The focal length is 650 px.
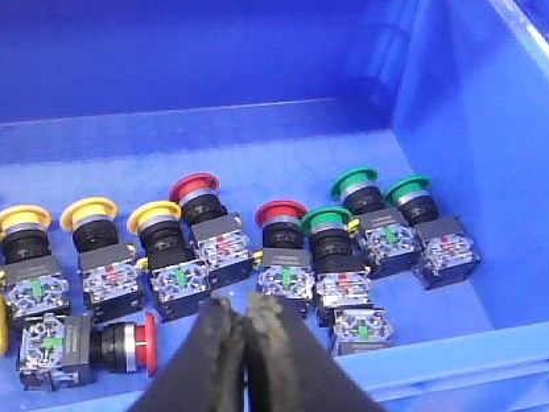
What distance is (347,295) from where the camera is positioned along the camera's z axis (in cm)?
42.0

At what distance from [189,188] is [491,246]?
210 mm

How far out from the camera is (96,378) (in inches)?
15.25

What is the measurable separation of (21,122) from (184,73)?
5.29 inches

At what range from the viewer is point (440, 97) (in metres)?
0.48

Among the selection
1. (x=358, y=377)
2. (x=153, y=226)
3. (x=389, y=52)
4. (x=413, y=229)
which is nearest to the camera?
(x=358, y=377)

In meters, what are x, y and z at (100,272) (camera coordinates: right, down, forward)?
(-0.109, 0.042, 0.405)

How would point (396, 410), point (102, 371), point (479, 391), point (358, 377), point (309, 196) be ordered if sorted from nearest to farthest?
point (358, 377), point (396, 410), point (479, 391), point (102, 371), point (309, 196)

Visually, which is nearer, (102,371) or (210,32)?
(102,371)

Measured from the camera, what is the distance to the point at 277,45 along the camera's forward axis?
0.51 m

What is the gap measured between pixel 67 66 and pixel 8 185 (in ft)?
0.32

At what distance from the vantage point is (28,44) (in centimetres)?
45.1

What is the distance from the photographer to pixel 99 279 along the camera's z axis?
0.40 m

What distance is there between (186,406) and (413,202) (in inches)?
16.04

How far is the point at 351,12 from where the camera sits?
50.6cm

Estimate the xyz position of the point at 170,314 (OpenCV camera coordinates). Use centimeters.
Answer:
(-6.7, 7.0, 41.6)

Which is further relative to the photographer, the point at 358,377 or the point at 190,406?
the point at 358,377

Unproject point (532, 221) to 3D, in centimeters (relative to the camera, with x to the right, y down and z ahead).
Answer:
(15.6, 0.9, 40.2)

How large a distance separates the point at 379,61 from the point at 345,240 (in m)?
0.18

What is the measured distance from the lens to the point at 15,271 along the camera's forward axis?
39.4cm

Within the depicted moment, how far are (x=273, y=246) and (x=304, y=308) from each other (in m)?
0.05

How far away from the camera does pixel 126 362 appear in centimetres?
37.7

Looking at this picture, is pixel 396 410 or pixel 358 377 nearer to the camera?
pixel 358 377
